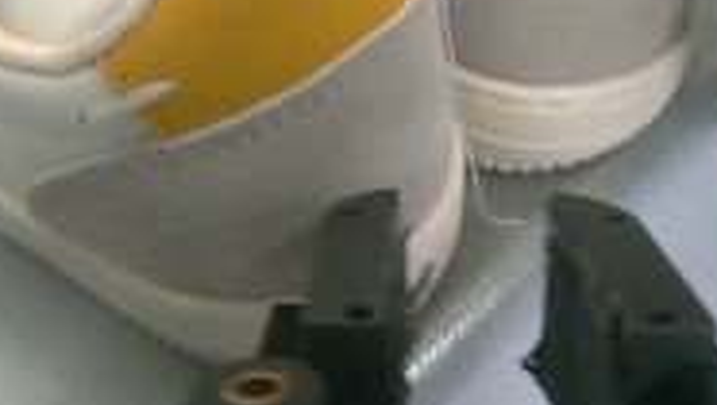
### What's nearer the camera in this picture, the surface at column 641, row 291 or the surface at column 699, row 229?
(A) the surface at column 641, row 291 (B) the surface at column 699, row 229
(A) the surface at column 641, row 291

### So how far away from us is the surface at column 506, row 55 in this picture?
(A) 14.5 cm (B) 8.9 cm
(A) 14.5 cm

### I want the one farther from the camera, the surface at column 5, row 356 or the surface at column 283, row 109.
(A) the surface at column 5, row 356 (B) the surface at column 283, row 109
(A) the surface at column 5, row 356

